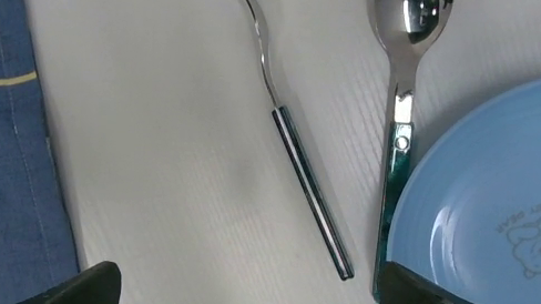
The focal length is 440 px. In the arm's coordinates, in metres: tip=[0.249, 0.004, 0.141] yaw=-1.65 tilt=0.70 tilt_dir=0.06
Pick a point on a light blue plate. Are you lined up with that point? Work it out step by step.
Light blue plate: at (524, 237)
Spot straight below the gripper: (272, 204)
Error right in the image ≈ 0.155 m
Error up in the image ≈ -0.016 m
Image right, in the arm's axes = (cos(yaw), sin(yaw)) = (cos(-1.65), sin(-1.65)) = (-0.079, -0.997)
Image up, in the arm's axes = (-sin(yaw), cos(yaw)) = (0.997, -0.079)
Move = error right × image right + error up × image up = 0.155 × (-0.079, -0.997) + (-0.016) × (0.997, -0.079) = (-0.028, -0.153) m
Goal = tip + move = (0.249, 0.004) + (-0.028, -0.153) = (0.221, -0.149) m
Distance to move = √((-0.028)² + (-0.153)²) = 0.156 m
Lined up (within 0.02 m)? 0.156 ≥ 0.02, so no
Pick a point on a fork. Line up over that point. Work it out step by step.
Fork: at (303, 176)
Spot straight below the gripper: (272, 204)
Error right in the image ≈ 0.019 m
Error up in the image ≈ 0.019 m
Image right, in the arm's axes = (cos(yaw), sin(yaw)) = (cos(-1.65), sin(-1.65)) = (-0.079, -0.997)
Image up, in the arm's axes = (-sin(yaw), cos(yaw)) = (0.997, -0.079)
Move = error right × image right + error up × image up = 0.019 × (-0.079, -0.997) + 0.019 × (0.997, -0.079) = (0.017, -0.020) m
Goal = tip + move = (0.249, 0.004) + (0.017, -0.020) = (0.266, -0.016) m
Distance to move = √(0.017² + (-0.020)²) = 0.026 m
Lined up to begin with (within 0.02 m)? 0.026 ≥ 0.02, so no
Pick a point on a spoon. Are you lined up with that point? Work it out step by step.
Spoon: at (414, 6)
Spot straight below the gripper: (272, 204)
Error right in the image ≈ 0.074 m
Error up in the image ≈ 0.112 m
Image right, in the arm's axes = (cos(yaw), sin(yaw)) = (cos(-1.65), sin(-1.65)) = (-0.079, -0.997)
Image up, in the arm's axes = (-sin(yaw), cos(yaw)) = (0.997, -0.079)
Move = error right × image right + error up × image up = 0.074 × (-0.079, -0.997) + 0.112 × (0.997, -0.079) = (0.106, -0.083) m
Goal = tip + move = (0.249, 0.004) + (0.106, -0.083) = (0.355, -0.079) m
Distance to move = √(0.106² + (-0.083)²) = 0.135 m
Lined up (within 0.02 m)? 0.135 ≥ 0.02, so no
